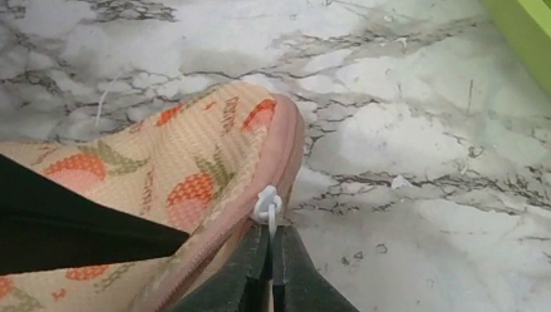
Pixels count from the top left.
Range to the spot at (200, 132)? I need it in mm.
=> 201 millimeters.
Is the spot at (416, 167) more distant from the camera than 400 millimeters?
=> No.
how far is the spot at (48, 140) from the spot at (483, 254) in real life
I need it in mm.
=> 266 millimeters.
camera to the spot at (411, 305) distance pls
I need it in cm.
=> 25.4 centimeters.
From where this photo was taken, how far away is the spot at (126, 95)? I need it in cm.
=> 35.0 centimeters.
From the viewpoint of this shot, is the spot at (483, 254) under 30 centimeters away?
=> Yes.
